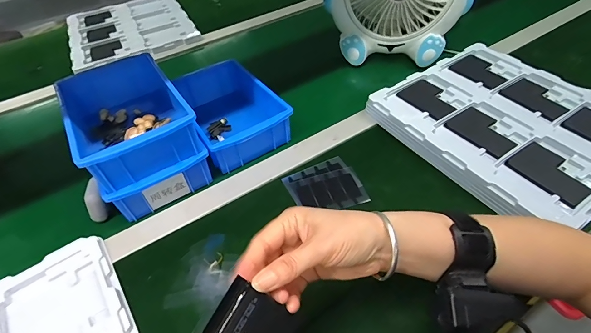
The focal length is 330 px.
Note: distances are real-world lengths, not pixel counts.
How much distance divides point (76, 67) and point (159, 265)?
553mm

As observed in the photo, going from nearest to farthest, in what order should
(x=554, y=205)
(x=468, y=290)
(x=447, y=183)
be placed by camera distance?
(x=468, y=290) → (x=554, y=205) → (x=447, y=183)

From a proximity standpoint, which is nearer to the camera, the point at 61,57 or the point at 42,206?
the point at 42,206

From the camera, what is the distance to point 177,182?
0.440 m

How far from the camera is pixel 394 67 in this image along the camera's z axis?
69.2cm

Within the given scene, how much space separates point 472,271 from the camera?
279 millimetres

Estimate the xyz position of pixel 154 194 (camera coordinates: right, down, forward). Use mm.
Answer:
(-183, 36, 431)

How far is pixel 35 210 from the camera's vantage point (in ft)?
1.819

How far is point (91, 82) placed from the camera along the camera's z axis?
0.490m

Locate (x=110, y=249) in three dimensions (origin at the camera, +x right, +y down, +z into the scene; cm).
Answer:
(-22.9, 10.3, 41.1)

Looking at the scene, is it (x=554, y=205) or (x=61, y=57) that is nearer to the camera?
(x=554, y=205)

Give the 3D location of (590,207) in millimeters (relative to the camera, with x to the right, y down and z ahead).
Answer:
(345, 48, 382)

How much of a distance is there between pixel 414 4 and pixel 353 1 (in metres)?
0.149

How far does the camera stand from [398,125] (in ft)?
1.663

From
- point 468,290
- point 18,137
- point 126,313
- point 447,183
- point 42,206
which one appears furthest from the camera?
point 18,137

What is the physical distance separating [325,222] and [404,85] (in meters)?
0.391

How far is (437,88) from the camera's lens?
56.9 centimetres

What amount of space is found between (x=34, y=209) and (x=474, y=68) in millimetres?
816

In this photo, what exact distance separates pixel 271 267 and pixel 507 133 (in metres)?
0.423

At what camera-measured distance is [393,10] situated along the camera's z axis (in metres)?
0.607

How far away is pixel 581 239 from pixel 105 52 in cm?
90.3

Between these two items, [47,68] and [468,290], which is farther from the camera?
[47,68]

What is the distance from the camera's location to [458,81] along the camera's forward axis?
0.580 meters
